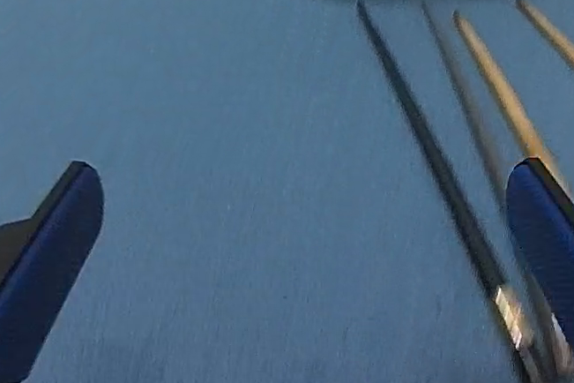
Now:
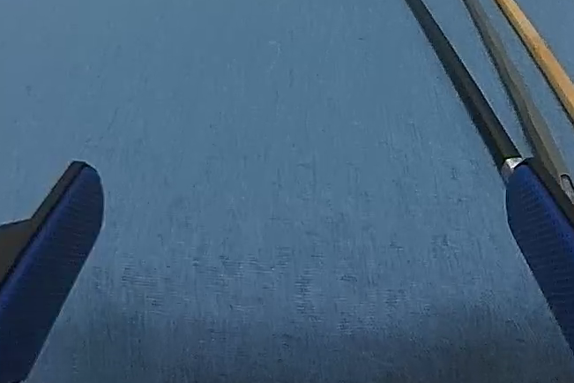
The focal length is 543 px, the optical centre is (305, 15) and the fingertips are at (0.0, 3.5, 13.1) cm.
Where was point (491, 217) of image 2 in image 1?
[467, 309]
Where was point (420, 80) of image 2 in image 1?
[400, 165]
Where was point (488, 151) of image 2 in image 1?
[467, 254]
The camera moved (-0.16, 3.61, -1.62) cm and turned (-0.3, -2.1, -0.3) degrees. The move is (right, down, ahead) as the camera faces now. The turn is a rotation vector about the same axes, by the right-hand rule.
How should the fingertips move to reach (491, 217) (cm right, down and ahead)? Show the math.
Match in image 1: (467, 309)
Lens distortion: too large to triangulate
Estimated depth ≈ 15.0 cm
Right of the camera ≈ 5.7 cm
Down from the camera ≈ 6.1 cm
From the fingertips = (right, down, depth) - fingertips = (5.7, 6.1, 15.0) - (0.0, 3.5, 13.1) = (5.7, 2.6, 1.9) cm
Between the fingers? no
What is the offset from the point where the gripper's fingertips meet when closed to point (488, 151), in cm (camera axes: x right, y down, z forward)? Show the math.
Match in image 1: (467, 254)
Lens distortion: too large to triangulate
Estimated depth ≈ 17.6 cm
Right of the camera ≈ 6.4 cm
Down from the camera ≈ 4.7 cm
From the fingertips = (right, down, depth) - fingertips = (6.4, 4.7, 17.6) - (0.0, 3.5, 13.1) = (6.4, 1.2, 4.5) cm
Between the fingers? no
